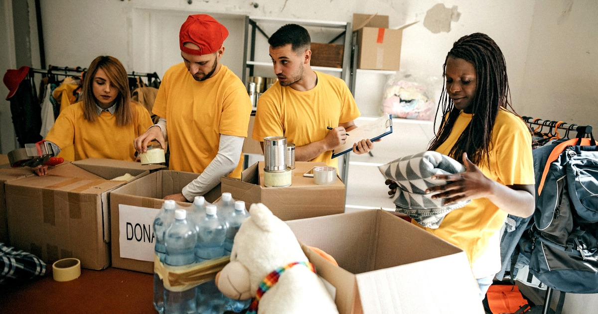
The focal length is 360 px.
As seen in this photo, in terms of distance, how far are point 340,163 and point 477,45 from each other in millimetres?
2635

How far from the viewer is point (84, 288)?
104 cm

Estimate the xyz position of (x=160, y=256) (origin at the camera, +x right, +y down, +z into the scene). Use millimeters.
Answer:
(-338, 244, 886)

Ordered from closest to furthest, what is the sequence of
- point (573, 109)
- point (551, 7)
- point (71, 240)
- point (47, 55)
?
point (71, 240), point (573, 109), point (551, 7), point (47, 55)

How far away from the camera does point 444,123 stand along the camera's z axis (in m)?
1.34

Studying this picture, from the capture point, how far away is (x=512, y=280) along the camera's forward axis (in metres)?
2.09

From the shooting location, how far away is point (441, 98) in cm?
139

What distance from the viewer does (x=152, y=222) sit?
42.9 inches

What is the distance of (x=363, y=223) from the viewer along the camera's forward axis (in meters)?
1.08

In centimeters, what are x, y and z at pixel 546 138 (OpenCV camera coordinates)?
(142, -10, 207)

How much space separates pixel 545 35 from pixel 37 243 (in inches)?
143

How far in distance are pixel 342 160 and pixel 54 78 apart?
103 inches

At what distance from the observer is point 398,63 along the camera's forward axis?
305 centimetres

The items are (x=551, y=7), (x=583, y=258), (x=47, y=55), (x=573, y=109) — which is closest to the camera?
(x=583, y=258)

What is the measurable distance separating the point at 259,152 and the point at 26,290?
237 cm

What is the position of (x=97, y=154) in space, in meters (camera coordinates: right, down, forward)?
(-1.08, -0.01, 1.94)

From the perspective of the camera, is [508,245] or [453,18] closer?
[508,245]

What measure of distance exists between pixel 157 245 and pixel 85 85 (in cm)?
143

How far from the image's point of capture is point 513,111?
3.83 feet

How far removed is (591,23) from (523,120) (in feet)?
6.16

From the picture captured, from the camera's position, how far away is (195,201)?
3.14ft

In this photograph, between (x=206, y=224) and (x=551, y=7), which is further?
(x=551, y=7)

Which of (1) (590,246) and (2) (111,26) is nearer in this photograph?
(1) (590,246)
